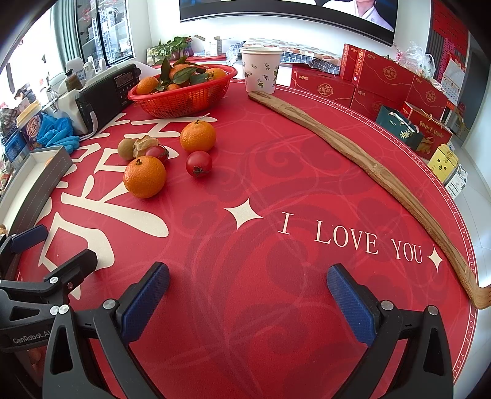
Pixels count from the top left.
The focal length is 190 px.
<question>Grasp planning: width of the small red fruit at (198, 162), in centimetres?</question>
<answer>2.3 cm</answer>
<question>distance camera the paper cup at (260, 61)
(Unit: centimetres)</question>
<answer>23.0 cm</answer>
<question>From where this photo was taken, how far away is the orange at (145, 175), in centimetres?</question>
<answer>13.3 cm</answer>
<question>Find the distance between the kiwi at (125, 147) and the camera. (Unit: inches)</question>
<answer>6.5 in</answer>
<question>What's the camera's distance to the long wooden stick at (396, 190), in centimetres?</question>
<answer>14.7 cm</answer>
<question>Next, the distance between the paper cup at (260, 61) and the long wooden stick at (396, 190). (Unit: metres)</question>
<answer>0.263 m</answer>
